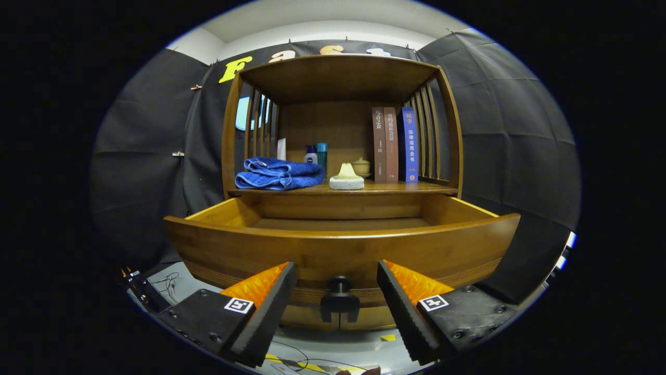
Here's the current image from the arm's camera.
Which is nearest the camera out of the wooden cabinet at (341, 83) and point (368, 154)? wooden cabinet at (341, 83)
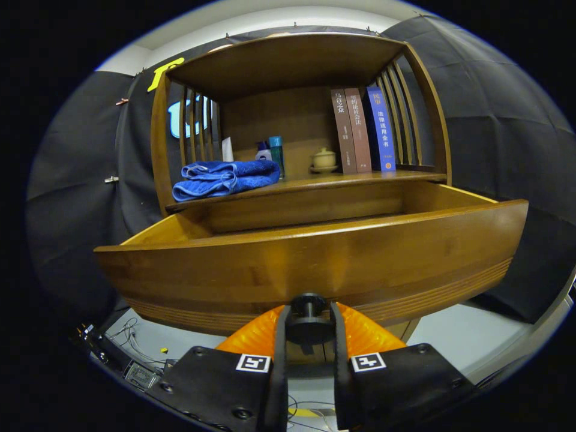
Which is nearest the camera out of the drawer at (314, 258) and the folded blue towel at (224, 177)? drawer
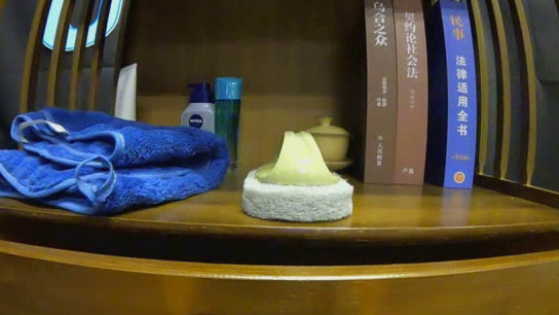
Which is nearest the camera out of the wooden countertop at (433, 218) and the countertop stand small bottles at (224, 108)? wooden countertop
